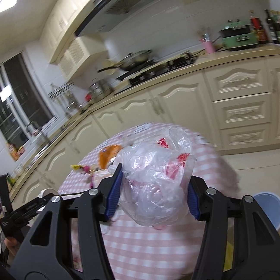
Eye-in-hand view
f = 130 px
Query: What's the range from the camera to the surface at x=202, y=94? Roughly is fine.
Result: ~72 centimetres
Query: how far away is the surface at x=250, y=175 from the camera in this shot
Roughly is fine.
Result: ~69 centimetres
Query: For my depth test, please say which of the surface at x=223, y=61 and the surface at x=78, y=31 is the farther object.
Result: the surface at x=78, y=31
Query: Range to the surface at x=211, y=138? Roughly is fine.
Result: ~91 centimetres
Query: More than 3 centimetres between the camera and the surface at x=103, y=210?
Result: yes
